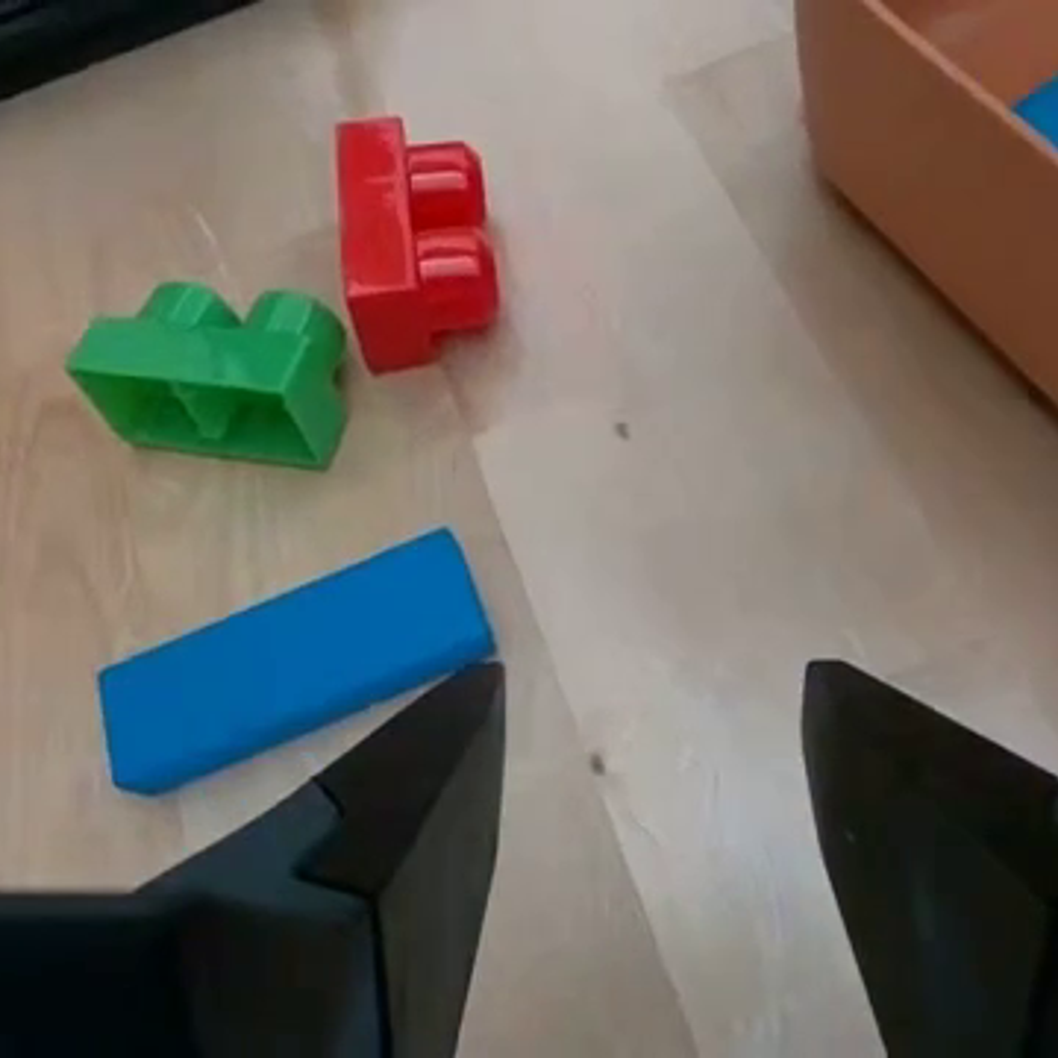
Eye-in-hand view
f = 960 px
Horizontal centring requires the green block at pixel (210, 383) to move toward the right.
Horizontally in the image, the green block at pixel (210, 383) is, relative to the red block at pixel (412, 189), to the left.
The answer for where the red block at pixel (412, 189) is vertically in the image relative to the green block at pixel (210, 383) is up.
